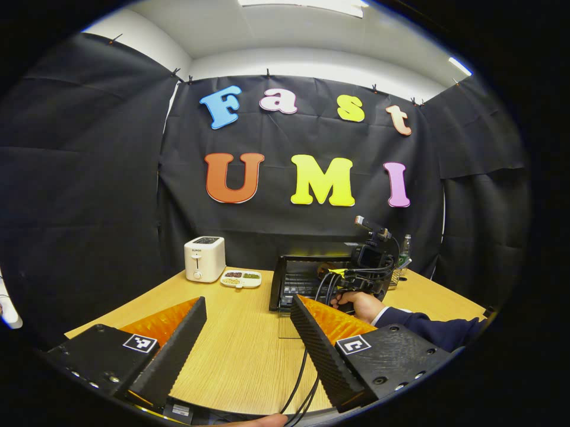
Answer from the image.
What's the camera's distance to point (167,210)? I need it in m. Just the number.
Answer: 0.855
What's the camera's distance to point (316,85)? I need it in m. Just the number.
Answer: 0.989
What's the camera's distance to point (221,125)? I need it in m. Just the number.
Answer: 0.916
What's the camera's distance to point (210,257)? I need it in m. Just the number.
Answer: 0.579
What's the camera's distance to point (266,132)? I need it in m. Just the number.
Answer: 0.950
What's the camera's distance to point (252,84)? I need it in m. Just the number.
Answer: 0.941
